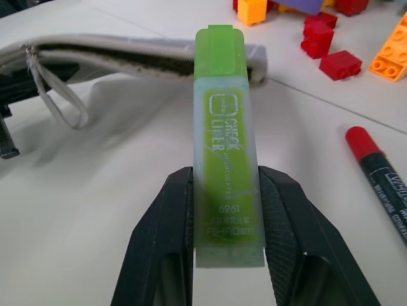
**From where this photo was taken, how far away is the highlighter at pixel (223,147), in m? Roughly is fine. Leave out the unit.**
0.09

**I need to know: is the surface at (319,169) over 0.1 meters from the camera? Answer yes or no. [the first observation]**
yes

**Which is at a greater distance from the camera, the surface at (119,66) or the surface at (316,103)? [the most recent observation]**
surface at (316,103)

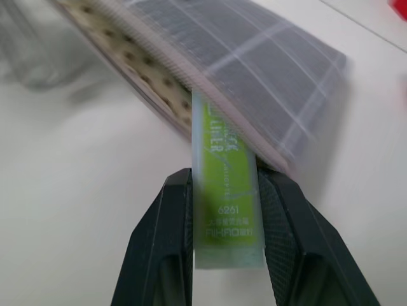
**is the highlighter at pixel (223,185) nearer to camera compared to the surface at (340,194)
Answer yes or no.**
yes

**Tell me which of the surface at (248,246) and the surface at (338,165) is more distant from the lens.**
surface at (338,165)

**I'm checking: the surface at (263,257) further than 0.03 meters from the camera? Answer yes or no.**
yes

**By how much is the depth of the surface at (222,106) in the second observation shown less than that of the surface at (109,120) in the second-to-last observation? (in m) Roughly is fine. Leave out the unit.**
0.17

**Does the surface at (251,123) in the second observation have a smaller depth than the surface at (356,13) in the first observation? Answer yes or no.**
yes

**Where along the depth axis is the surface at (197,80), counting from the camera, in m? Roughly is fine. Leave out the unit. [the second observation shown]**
0.09

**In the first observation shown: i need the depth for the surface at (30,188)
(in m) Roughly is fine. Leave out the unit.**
0.21

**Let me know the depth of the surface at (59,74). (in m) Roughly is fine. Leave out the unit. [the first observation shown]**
0.22

